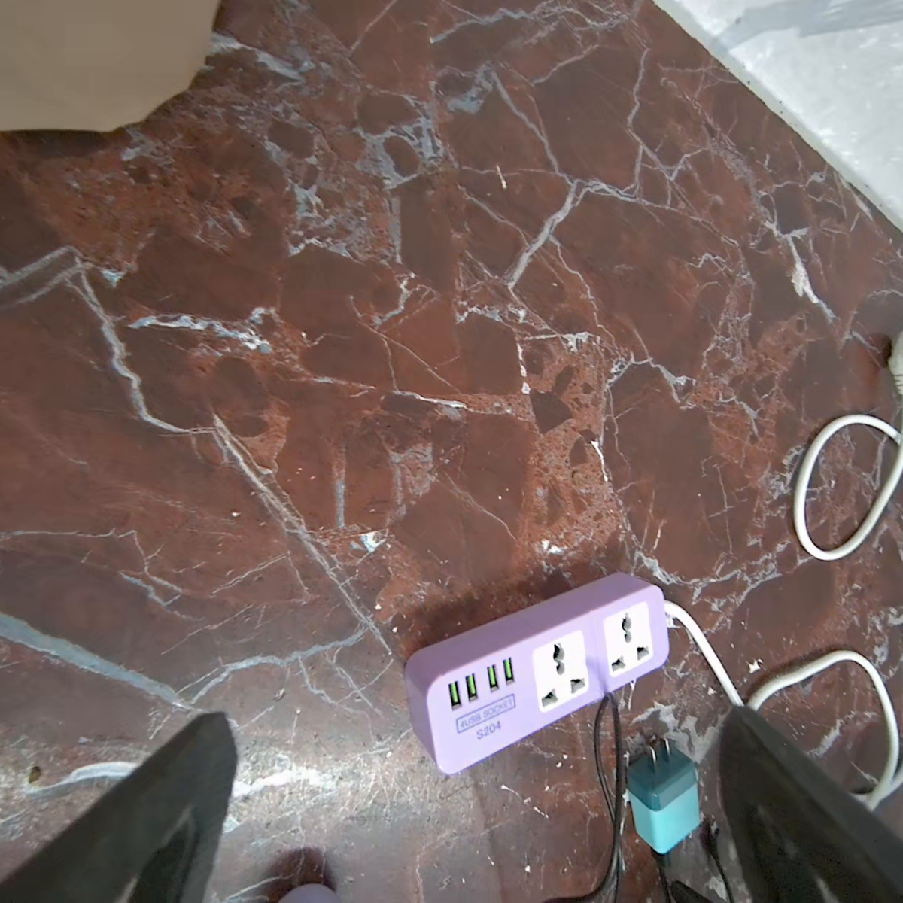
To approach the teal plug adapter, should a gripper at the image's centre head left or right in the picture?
right
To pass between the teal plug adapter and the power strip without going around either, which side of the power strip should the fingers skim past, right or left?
right
